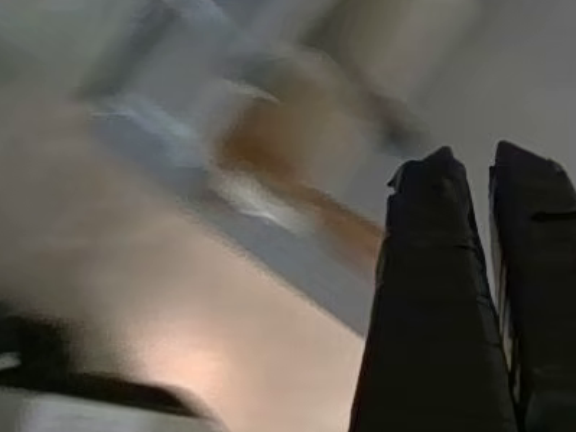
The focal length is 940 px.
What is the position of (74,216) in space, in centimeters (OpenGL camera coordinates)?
(-23.2, 0.0, -107.2)

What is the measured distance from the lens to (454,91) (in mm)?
494

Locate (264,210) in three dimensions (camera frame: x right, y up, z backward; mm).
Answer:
(-11, 3, -484)

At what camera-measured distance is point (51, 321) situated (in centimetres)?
109.4

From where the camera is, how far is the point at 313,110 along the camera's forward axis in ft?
1.618

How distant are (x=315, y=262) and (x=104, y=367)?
2.288ft

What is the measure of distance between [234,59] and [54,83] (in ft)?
1.977

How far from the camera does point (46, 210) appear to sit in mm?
1059

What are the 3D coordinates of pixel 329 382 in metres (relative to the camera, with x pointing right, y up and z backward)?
(0.057, -0.223, -1.264)

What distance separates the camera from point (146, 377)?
1.160m

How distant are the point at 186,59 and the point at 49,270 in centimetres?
63.4

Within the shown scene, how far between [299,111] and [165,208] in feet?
2.094

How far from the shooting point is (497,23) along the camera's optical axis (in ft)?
1.650

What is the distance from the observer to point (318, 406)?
1269 millimetres

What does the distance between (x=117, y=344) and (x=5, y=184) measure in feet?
0.756

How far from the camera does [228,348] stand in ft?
3.908

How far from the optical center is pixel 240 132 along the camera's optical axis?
479 mm
